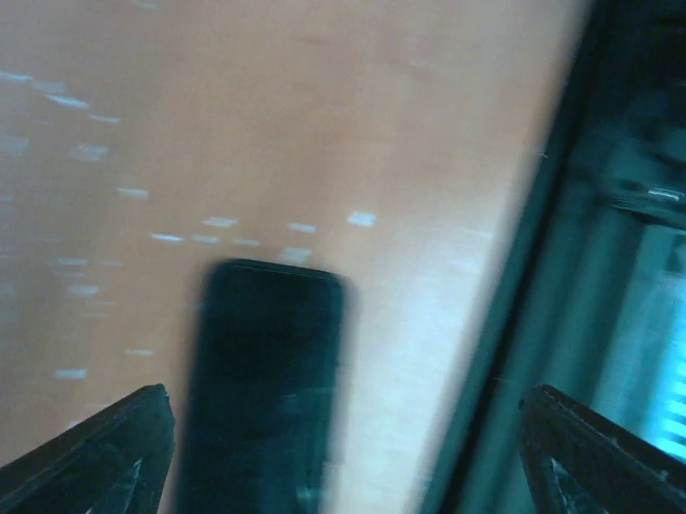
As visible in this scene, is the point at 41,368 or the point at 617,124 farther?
the point at 617,124

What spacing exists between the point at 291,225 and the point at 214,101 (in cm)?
7.6

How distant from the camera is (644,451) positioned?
0.063 meters

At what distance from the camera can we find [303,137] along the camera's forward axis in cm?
22.3

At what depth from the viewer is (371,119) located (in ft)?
0.747

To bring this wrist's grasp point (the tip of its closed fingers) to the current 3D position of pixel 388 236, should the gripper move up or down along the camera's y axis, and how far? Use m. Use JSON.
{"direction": "up", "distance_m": 0.047}

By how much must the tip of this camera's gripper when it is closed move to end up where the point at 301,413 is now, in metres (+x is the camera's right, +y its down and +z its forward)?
(-0.021, 0.045, 0.120)

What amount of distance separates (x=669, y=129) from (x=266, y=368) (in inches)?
10.39

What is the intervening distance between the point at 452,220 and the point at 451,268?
27 mm

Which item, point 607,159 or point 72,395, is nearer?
point 72,395

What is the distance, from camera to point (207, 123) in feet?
0.710

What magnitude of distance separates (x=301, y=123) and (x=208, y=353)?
129 mm

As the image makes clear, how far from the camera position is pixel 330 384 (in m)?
0.218

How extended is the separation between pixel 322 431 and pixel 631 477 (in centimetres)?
17.3

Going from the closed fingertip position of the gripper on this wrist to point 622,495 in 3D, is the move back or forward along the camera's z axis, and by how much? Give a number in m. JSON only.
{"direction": "back", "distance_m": 0.031}

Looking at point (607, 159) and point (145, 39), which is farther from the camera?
point (607, 159)

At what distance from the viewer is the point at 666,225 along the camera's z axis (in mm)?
241

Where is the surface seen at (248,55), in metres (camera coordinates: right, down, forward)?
(-0.048, -0.108, 0.221)

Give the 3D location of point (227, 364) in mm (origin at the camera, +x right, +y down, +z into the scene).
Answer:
(-57, 54, 212)

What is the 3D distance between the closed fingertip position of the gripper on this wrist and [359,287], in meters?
0.129

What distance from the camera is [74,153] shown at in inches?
8.17

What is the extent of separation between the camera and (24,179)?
20.4 cm

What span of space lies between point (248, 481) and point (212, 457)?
22mm

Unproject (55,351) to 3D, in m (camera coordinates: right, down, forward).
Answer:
(-0.139, 0.046, 0.202)

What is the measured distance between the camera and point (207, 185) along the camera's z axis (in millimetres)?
215
